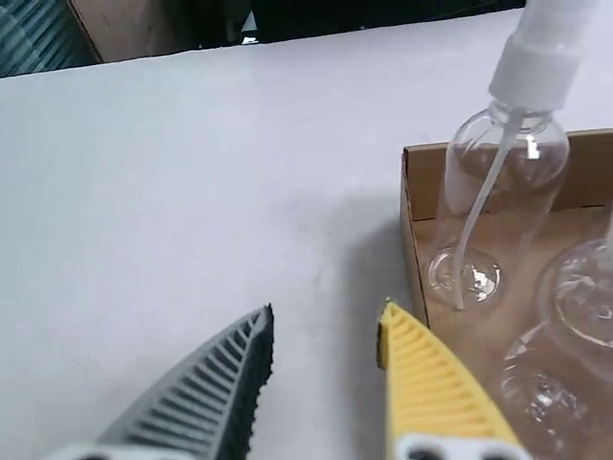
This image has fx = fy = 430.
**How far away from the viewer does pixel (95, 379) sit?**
24.3 cm

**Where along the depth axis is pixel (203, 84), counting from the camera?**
42.2 cm

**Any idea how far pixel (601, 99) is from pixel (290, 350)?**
29.7 cm

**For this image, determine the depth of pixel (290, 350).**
23.6 cm

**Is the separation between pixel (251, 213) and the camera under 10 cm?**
No

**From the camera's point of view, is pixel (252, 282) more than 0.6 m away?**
No

